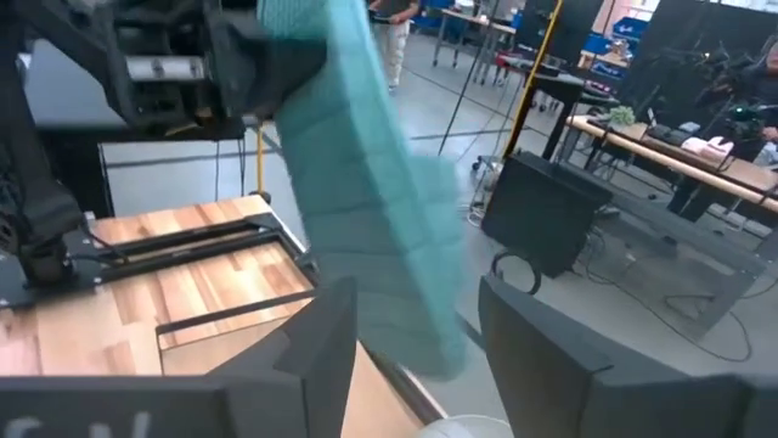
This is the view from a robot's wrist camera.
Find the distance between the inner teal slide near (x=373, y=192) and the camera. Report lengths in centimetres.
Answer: 20.0
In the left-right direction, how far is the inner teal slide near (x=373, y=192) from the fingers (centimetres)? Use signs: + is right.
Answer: -1.7
